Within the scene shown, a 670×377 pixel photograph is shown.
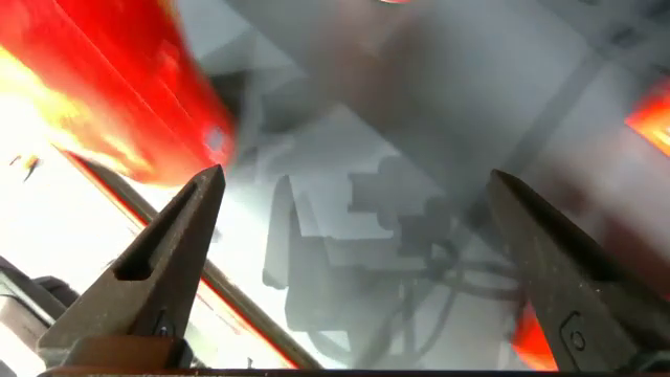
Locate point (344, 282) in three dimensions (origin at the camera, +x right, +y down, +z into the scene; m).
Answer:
(0.007, 0.055, 0.201)

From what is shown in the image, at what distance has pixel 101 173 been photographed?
20.5 centimetres

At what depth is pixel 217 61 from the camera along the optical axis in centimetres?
23.1

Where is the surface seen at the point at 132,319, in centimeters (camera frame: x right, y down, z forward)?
(-3.8, 2.5, 6.4)

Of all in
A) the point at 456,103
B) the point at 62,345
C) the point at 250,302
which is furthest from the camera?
the point at 456,103

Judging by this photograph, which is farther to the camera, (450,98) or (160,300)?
(450,98)

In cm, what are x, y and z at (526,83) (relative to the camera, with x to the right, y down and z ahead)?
(14.1, -7.7, 24.9)

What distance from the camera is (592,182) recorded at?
0.233 metres

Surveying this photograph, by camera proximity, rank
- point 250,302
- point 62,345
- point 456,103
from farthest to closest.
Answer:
point 456,103 → point 250,302 → point 62,345

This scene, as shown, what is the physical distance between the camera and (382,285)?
0.203 m

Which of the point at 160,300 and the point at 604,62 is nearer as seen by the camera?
the point at 160,300

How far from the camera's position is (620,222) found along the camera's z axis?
0.744ft

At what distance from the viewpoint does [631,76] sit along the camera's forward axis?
0.811 feet

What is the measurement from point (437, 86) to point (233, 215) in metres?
0.164

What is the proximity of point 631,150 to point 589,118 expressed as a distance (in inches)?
1.38

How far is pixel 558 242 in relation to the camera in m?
0.086

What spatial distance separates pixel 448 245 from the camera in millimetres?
213

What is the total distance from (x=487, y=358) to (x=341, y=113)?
0.571 feet

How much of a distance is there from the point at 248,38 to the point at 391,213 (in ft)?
0.508

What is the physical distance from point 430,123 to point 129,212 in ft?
0.654

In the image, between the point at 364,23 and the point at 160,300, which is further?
the point at 364,23

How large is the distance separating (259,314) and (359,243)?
0.232 ft

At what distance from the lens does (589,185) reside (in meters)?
0.232
